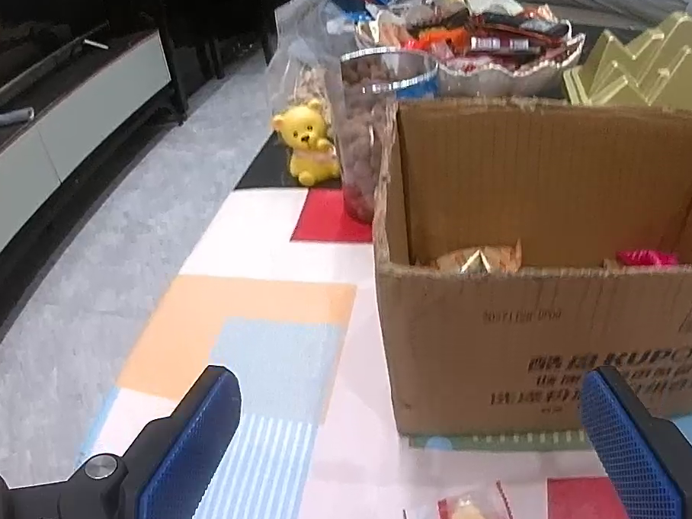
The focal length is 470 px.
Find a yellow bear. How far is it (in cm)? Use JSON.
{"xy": [302, 125], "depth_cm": 46.3}
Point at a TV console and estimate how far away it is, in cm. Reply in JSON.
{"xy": [32, 181], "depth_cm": 91.7}
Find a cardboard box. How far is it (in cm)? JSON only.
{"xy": [578, 184], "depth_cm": 31.3}
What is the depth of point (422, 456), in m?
0.269
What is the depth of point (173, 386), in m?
0.310
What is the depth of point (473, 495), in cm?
23.8
